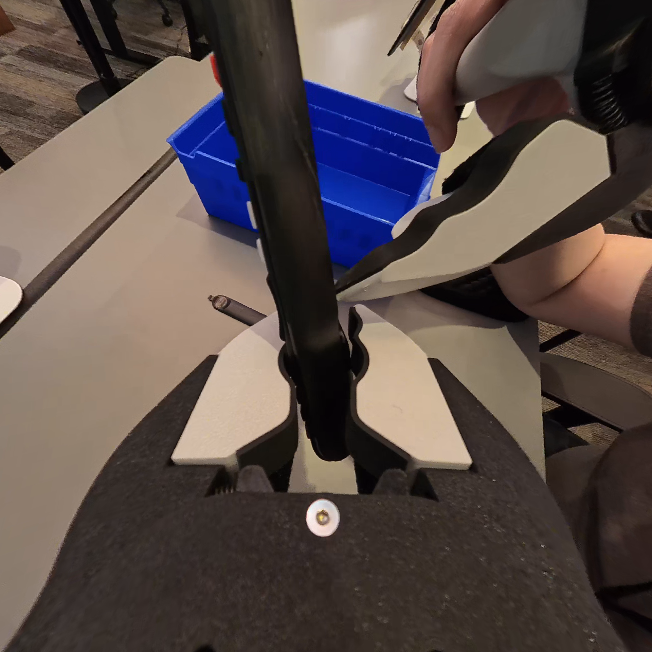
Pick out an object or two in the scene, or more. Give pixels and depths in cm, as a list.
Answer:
- worktop (123, 282): 32.5 cm
- blue bin (370, 183): 45.2 cm

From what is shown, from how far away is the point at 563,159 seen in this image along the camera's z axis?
3.15 inches

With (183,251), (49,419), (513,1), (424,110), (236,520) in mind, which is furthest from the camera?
(183,251)

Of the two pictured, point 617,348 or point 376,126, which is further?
point 617,348

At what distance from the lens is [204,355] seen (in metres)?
0.299

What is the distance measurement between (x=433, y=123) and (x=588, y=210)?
84mm

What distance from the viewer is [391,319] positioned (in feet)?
1.140

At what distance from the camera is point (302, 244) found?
74mm

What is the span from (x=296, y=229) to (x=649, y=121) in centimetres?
10.6

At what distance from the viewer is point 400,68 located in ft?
2.325

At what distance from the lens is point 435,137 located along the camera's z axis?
0.456 feet

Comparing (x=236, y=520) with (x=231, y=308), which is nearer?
(x=236, y=520)

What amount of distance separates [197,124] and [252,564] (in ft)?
1.350

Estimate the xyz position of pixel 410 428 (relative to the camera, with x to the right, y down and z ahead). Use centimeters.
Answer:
(2.2, 2.6, 7.1)

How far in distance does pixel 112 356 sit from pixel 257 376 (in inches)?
11.25

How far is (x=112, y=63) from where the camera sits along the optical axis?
1.761 meters

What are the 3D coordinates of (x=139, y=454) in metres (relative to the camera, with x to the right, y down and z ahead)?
(-0.043, 0.029, 0.062)

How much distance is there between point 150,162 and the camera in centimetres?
41.9
